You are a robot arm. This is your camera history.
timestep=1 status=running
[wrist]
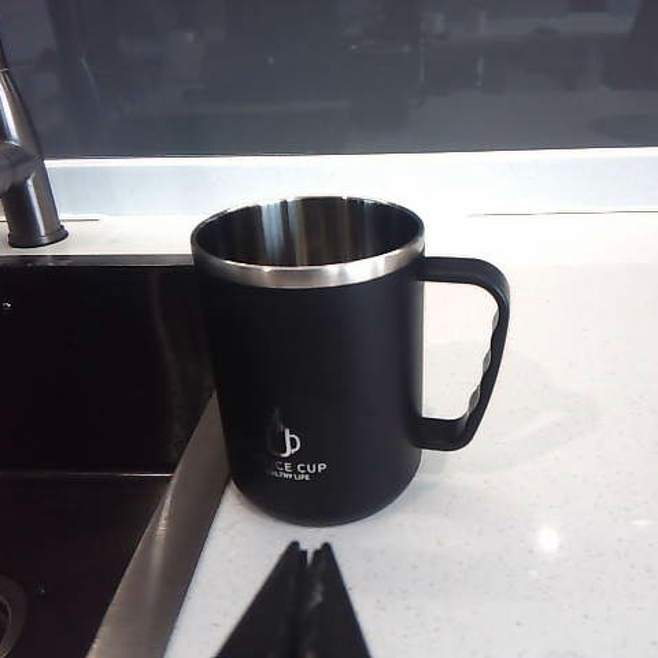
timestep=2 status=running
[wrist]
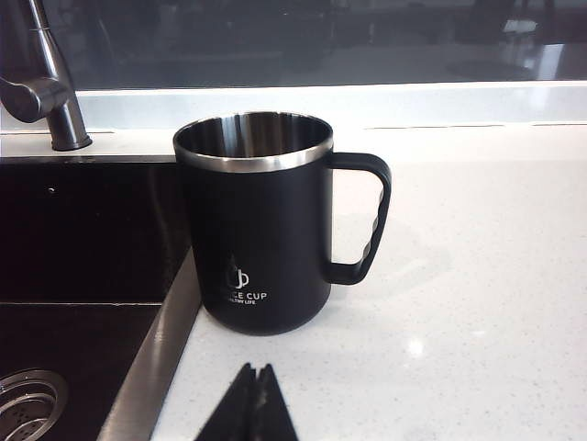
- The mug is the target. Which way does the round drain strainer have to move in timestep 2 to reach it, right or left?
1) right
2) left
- 1
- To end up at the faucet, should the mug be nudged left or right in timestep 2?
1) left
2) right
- 1
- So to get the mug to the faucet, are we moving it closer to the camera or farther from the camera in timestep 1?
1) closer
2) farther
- 2
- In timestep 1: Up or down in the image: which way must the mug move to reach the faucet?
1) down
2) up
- 2
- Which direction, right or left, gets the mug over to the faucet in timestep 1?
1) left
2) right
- 1
